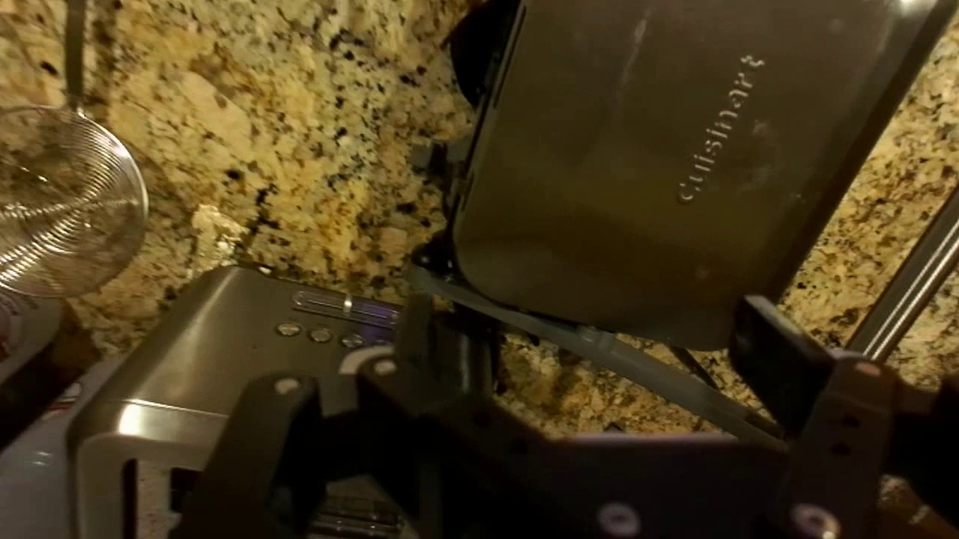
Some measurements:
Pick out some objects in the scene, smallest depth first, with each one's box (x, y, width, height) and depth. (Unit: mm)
- silver toaster: [452, 0, 504, 350], 307 mm
- metal rod: [64, 0, 23, 112], 386 mm
- metal spiral strainer: [0, 0, 148, 297], 451 mm

